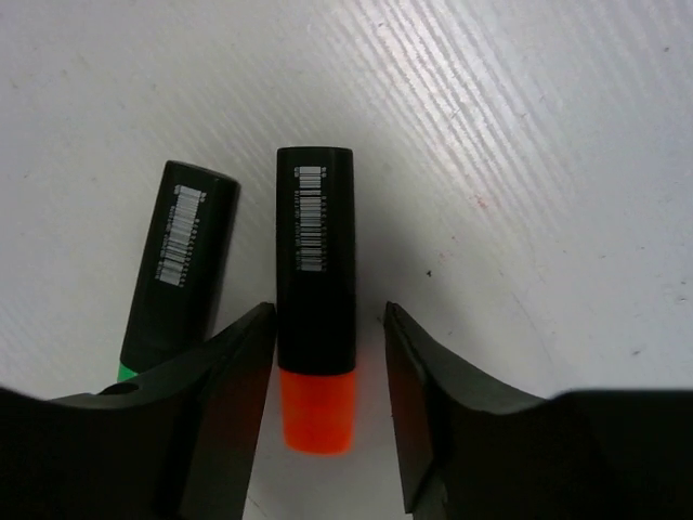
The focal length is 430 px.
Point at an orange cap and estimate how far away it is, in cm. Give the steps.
Location: (318, 403)
Edges: (283, 412), (354, 412)
Apparent size = 354 - 283 = 71 px
Real size ≈ 2.6 cm
Depth = focal length * real size / apparent size = 430 * 2.6 / 71 = 15.7 cm
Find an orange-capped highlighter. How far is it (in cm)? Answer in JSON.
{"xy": [316, 228], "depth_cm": 13.1}
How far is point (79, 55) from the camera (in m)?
0.14
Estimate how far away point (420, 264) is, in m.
0.14
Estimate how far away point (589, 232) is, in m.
0.14
